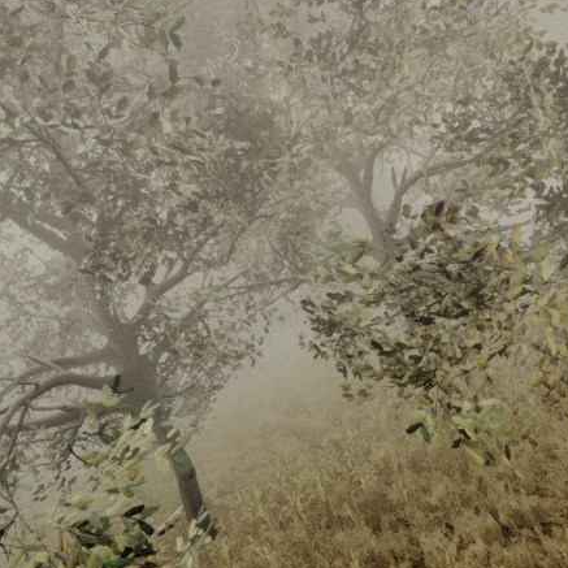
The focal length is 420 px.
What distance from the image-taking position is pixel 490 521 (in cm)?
491

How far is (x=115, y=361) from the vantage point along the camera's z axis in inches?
319

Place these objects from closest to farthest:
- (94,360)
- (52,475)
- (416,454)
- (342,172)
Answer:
(416,454) < (94,360) < (342,172) < (52,475)

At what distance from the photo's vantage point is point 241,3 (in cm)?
892

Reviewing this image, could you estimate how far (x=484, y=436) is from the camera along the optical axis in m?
3.65

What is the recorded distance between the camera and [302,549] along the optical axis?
5603mm

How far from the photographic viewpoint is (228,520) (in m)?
7.37

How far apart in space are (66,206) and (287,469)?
6.63 metres

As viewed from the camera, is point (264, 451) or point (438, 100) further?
point (264, 451)

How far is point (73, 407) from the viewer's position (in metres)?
7.20

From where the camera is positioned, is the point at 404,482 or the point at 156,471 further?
the point at 156,471

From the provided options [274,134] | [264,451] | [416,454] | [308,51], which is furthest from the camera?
[264,451]

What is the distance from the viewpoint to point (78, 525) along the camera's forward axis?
343cm

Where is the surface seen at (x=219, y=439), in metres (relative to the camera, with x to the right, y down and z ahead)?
(-2.40, 5.67, 15.04)

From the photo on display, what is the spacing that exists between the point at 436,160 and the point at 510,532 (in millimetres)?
8864

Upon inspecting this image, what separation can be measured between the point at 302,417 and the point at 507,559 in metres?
8.33

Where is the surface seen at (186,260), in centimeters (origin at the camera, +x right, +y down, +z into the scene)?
(-185, -44, 775)

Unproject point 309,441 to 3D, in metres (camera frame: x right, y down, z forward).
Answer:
(0.68, 4.31, 11.42)

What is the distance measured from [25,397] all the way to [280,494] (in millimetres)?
4619

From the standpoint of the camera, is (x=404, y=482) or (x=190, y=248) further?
(x=190, y=248)

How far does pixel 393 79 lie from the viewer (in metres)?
5.35

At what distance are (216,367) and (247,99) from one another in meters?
6.51
